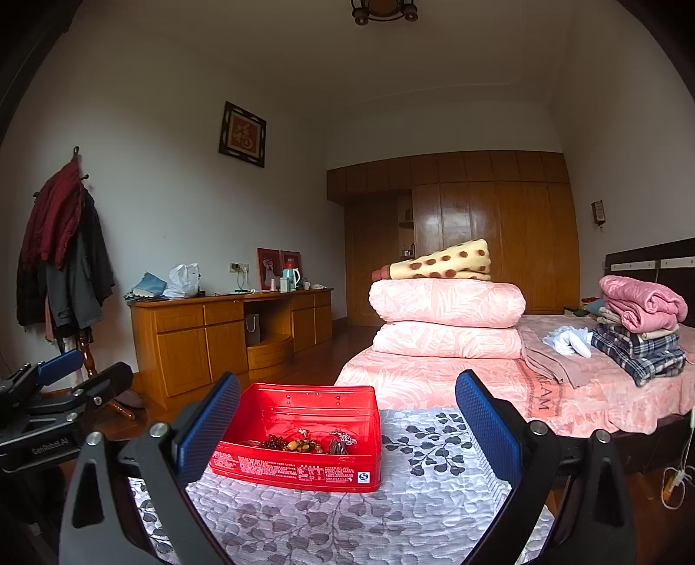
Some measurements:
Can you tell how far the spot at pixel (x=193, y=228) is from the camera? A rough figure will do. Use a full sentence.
The camera is separated from the spot at pixel (x=193, y=228) by 198 centimetres.

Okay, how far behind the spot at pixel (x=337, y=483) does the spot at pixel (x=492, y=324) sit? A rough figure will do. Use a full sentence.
The front-to-back separation from the spot at pixel (x=337, y=483) back to the spot at pixel (x=492, y=324) is 65 centimetres.

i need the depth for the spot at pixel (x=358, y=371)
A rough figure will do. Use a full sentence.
Measured from the camera, the spot at pixel (x=358, y=371) is 94 centimetres away.

